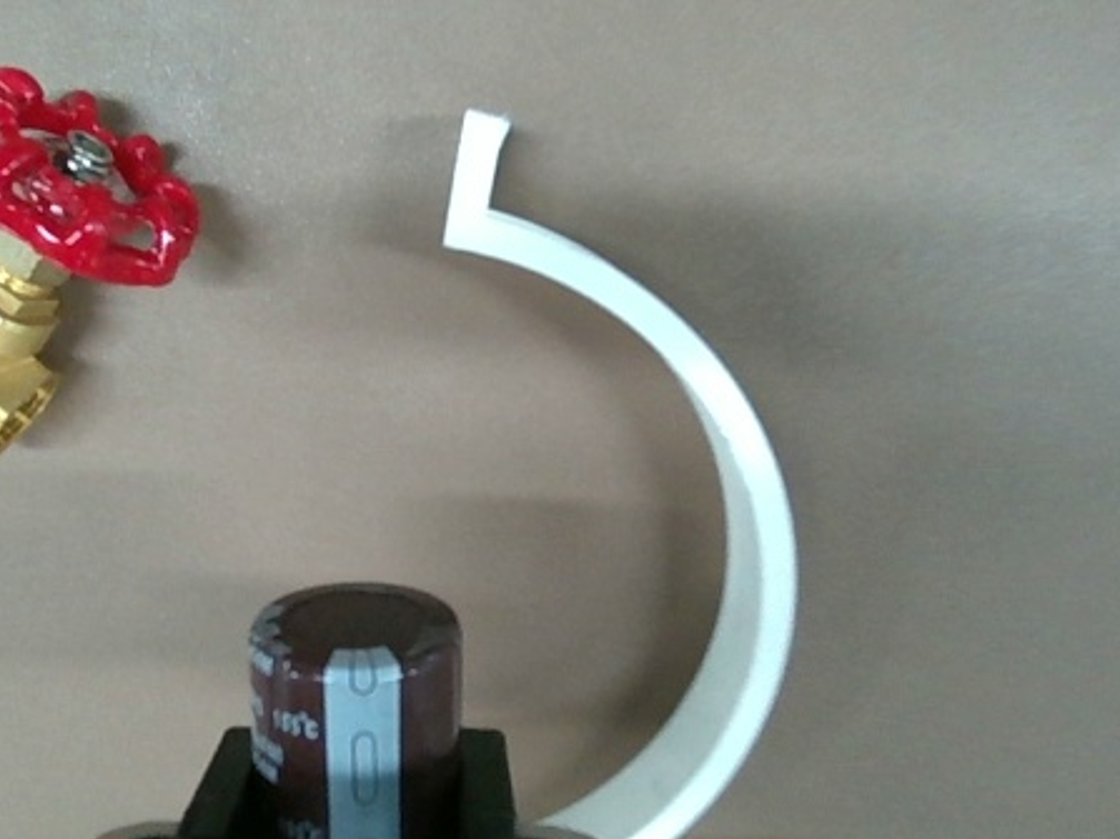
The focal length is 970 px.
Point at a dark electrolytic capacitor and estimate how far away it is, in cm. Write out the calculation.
Position in the image: (354, 659)
Edges: (259, 772), (457, 772)
Apparent size = 457 - 259 = 198 px
True size ≈ 2.7 cm
Distance = focal length · true size / apparent size = 970 · 2.7 / 198 = 13.2 cm
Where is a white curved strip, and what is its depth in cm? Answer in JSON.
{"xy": [677, 777], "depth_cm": 21.8}
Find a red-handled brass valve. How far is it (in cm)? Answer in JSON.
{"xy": [71, 191], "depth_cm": 16.8}
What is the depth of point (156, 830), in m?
0.128
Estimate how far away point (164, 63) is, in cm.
20.2
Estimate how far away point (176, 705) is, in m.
0.238
